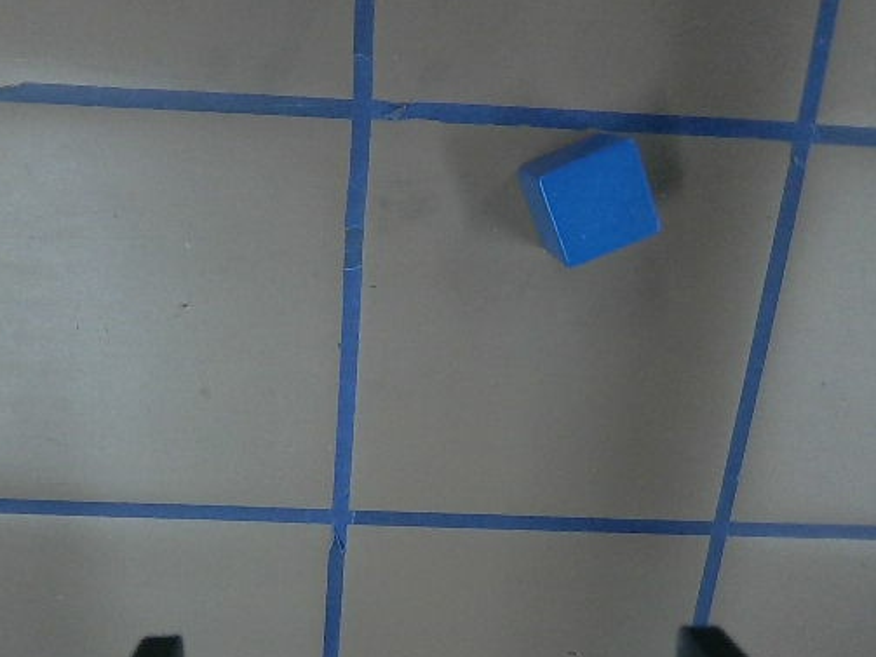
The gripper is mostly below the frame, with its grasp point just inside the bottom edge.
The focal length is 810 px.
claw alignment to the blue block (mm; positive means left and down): (-94, -111)
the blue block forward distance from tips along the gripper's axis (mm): 241
